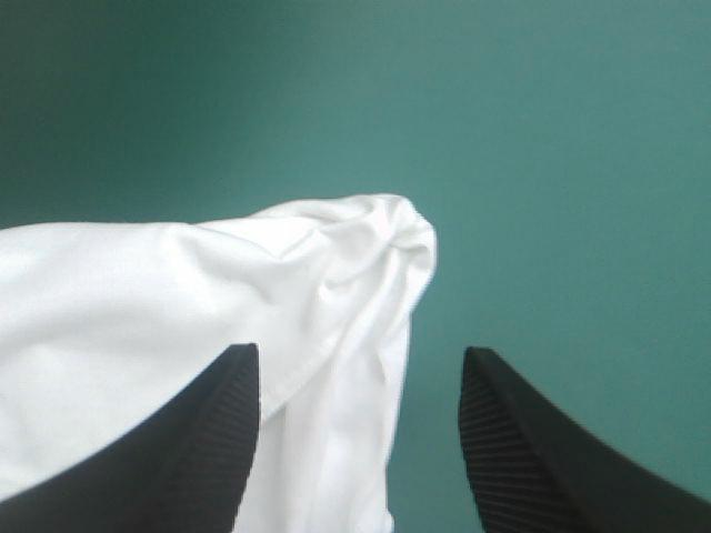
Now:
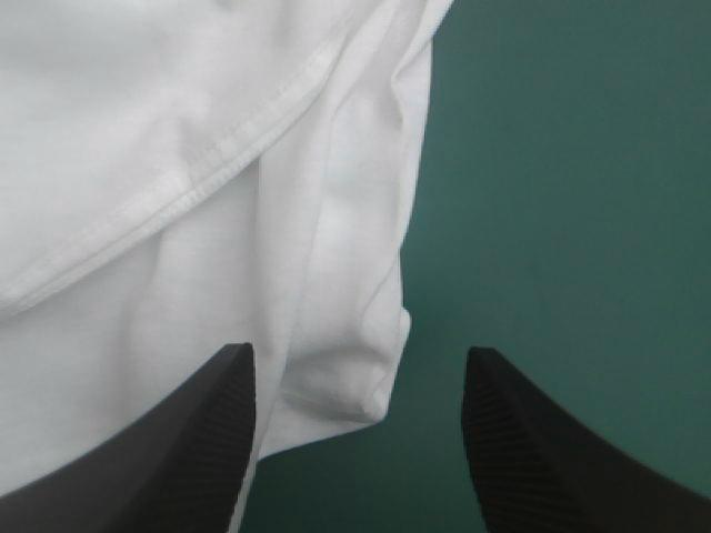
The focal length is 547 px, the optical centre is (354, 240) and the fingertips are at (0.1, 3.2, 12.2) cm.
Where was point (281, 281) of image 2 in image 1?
[298, 500]
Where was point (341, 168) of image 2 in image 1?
[343, 411]
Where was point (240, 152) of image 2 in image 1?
[273, 404]
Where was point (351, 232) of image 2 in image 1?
[349, 458]
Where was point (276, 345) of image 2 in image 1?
out of view
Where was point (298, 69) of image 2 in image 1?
[313, 350]
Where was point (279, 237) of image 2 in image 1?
[297, 465]
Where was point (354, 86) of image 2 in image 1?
[352, 355]
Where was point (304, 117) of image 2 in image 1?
[317, 379]
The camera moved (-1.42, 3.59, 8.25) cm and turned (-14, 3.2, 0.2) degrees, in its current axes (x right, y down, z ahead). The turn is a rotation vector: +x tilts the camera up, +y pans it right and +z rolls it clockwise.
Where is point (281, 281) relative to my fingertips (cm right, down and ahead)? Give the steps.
Match in image 1: (298, 500)
Lens distortion: small
Without the rotation = (298, 500) rotated by (14, -3.2, -0.2) degrees = (273, 352)
Parallax in y = 352 − 281 = 71 px
Pixels from centre = 352 − 240 = 112 px
Depth = (focal length × move down − pixels from centre × move ahead) / parallax = (547 × 3.59 − 112 × 8.25) / 71 = (1963.73 − 924) / 71 = 1039.73 / 71 = 14.6 cm
Right of the camera = (x − centre x) × depth / focal length = (281 − 354) × 14.6 / 547 = -1.9 cm
Down from the camera = (y − centre y) × depth / focal length = (281 − 240) × 14.6 / 547 = 1.1 cm
Offset = (right, down, depth) − fingertips = (-1.9, 1.1, 14.6) − (0.1, 3.2, 12.2) = (-2.0, -2.1, 2.4) cm
Between the fingers? no
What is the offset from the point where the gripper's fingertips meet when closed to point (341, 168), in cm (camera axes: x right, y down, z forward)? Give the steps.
Match in image 1: (343, 411)
Lens distortion: small
Without the rotation = (343, 411) rotated by (14, -3.2, -0.2) degrees = (314, 272)
Parallax in y = 272 − 168 = 104 px
Pixels from centre = 272 − 240 = 32 px
Depth = (focal length × move down − pixels from centre × move ahead) / parallax = (547 × 3.59 − 32 × 8.25) / 104 = (1963.73 − 264) / 104 = 1699.73 / 104 = 16.3 cm
Right of the camera = (x − centre x) × depth / focal length = (341 − 354) × 16.3 / 547 = -0.4 cm
Down from the camera = (y − centre y) × depth / focal length = (168 − 240) × 16.3 / 547 = -2.1 cm
Offset = (right, down, depth) − fingertips = (-0.4, -2.1, 16.3) − (0.1, 3.2, 12.2) = (-0.5, -5.3, 4.1) cm
Between the fingers? no
